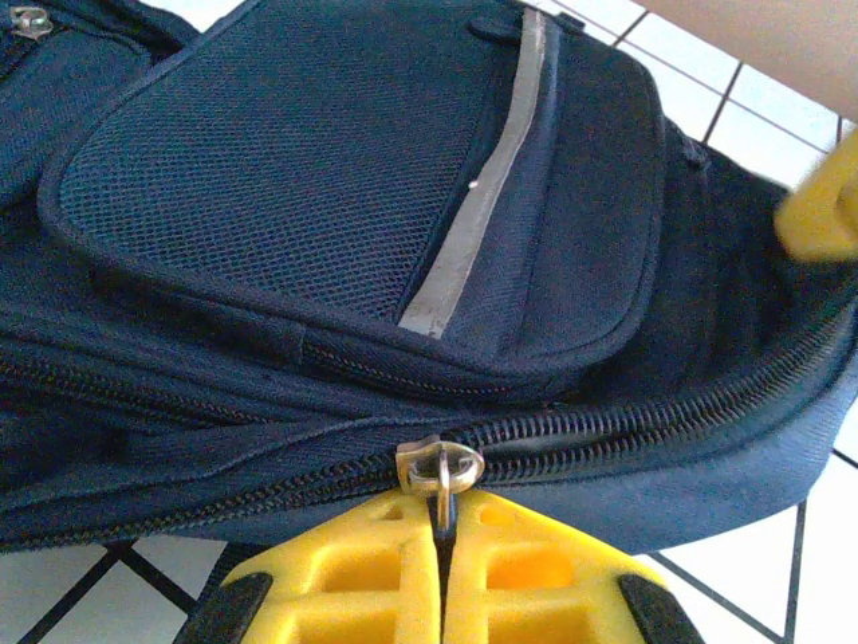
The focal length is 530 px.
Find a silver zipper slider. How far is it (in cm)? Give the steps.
Pixel: (439, 468)
Endpoints: (397, 454), (460, 492)
Apparent span = √((460 − 397)² + (492 − 454)²) = 74 px
True span ≈ 1.1 cm
Distance from the camera = focal length × true span / apparent span = 530 × 1.1 / 74 = 7.9 cm
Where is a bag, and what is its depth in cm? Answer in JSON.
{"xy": [260, 254], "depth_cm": 12.1}
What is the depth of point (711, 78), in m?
0.45
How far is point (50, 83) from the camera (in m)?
0.16
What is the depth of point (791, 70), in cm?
51.8
